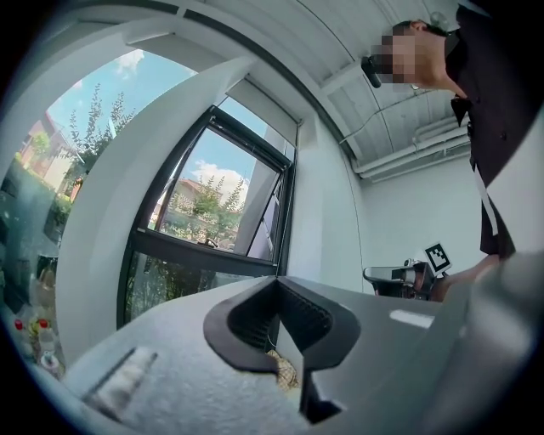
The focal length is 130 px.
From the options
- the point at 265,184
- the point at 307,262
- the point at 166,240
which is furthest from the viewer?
the point at 265,184

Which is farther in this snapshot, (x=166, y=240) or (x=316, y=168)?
(x=316, y=168)

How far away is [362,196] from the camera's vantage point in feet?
5.371

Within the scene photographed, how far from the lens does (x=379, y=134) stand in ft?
4.078

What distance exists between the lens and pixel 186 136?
46.5 centimetres

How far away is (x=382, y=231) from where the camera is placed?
4.547 feet

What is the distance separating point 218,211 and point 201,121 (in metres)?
0.538

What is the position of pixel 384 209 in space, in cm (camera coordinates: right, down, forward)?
(157.7, -9.1, 145.1)

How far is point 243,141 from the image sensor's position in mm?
760

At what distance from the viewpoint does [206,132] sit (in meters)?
0.685

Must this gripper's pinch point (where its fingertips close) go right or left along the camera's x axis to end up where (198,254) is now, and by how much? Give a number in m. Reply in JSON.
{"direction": "left", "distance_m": 0.301}

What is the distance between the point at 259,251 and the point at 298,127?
1.254 m

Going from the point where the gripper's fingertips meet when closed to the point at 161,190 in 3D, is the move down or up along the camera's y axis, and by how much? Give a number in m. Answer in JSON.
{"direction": "up", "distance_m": 0.149}

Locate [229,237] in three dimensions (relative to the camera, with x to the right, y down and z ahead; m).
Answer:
(-0.290, 0.148, 0.849)

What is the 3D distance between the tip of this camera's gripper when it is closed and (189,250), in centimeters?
47.5

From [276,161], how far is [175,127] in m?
0.701

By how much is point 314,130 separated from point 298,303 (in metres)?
1.232

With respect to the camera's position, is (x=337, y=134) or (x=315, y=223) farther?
(x=337, y=134)

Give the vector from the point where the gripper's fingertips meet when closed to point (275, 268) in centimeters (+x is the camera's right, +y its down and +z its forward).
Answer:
(1.7, 25.5, 60.3)

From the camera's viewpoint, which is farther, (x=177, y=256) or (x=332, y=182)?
(x=332, y=182)

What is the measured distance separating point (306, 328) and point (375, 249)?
75.05 inches

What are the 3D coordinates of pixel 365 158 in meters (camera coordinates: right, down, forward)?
(1.485, -0.907, 1.656)

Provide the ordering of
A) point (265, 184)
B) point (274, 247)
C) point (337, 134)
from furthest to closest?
1. point (337, 134)
2. point (265, 184)
3. point (274, 247)

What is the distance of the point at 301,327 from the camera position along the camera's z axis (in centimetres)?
7.3

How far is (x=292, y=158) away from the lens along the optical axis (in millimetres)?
988

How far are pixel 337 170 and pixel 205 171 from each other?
105.9cm

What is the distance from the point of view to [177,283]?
0.474 meters
